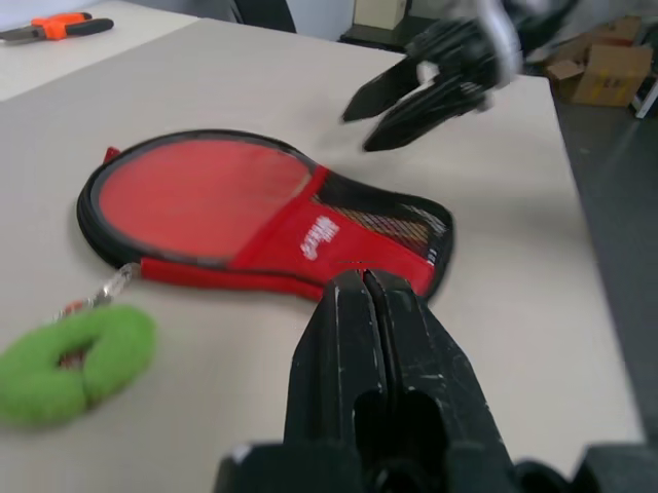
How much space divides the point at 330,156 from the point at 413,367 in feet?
1.098

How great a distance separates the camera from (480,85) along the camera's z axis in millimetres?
258

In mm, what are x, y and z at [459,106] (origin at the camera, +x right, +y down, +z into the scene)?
(82, -90, 256)

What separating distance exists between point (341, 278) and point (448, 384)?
0.032 metres

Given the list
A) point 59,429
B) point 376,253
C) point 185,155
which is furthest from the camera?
point 185,155

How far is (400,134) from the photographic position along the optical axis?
27.0cm

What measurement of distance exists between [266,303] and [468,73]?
192 mm

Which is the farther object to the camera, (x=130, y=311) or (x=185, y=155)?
(x=185, y=155)

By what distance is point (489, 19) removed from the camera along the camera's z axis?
10.16 inches

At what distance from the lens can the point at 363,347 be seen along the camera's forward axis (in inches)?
2.59

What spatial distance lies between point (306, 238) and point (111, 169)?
0.175 metres

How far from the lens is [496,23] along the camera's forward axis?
25.6cm

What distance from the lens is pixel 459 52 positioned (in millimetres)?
261

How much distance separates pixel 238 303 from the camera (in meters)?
0.244

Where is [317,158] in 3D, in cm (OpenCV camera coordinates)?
(-1.1, -8.4, 37.7)

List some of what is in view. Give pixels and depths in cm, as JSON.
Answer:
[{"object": "tag", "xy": [72, 361], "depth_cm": 19.4}]

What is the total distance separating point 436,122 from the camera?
262mm

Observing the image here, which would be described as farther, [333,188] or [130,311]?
[333,188]
